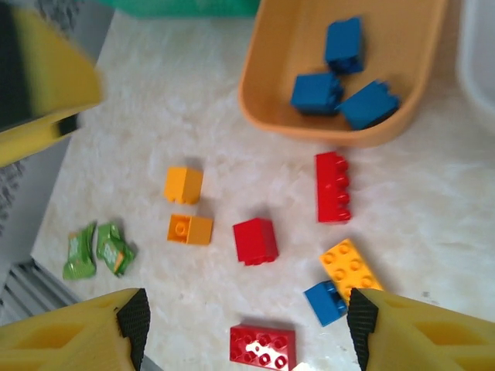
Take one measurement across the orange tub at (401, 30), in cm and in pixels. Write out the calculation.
Physical size: about 16.0 cm
Opposite edges: (243, 73), (429, 73)
Size in the image = 429 - 243 = 186 px
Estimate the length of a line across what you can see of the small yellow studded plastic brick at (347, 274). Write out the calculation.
Physical size: about 3.2 cm
Opposite edges: (334, 283), (365, 263)
Size in the image = sqrt((365 - 334)^2 + (283 - 263)^2) = 37 px
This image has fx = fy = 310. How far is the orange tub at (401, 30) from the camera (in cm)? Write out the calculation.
Depth = focal length * physical size / size in the image = 310 * 16.0 / 186 = 26.7 cm
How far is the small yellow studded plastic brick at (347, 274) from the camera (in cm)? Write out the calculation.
Depth = focal length * physical size / size in the image = 310 * 3.2 / 37 = 26.8 cm
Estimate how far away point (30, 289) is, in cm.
54.7
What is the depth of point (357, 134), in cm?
23.0
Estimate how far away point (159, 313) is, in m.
0.38
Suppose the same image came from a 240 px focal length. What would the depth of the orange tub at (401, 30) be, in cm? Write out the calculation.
Depth = focal length * physical size / size in the image = 240 * 16.0 / 186 = 20.6 cm
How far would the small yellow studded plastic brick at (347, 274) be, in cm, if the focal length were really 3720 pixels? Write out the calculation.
Depth = focal length * physical size / size in the image = 3720 * 3.2 / 37 = 321.7 cm
